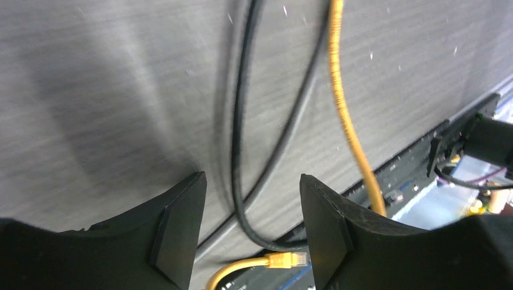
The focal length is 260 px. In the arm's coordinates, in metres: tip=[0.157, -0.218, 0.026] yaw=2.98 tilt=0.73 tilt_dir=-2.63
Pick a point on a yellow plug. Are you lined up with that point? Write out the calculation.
Yellow plug: at (285, 260)
Spot straight below the gripper: (235, 165)
Error right in the image ≈ 0.044 m
Error up in the image ≈ -0.107 m
Image right, in the arm's axes = (cos(yaw), sin(yaw)) = (cos(2.98), sin(2.98)) = (-0.987, 0.161)
Image up, in the arm's axes = (-sin(yaw), cos(yaw)) = (-0.161, -0.987)
Move = error right × image right + error up × image up = 0.044 × (-0.987, 0.161) + (-0.107) × (-0.161, -0.987) = (-0.026, 0.113) m
Target = tip + move = (0.157, -0.218) + (-0.026, 0.113) = (0.131, -0.105) m
Length of the move = √((-0.026)² + 0.113²) = 0.116 m
Lined up (within 0.02 m)? 0.116 ≥ 0.02, so no
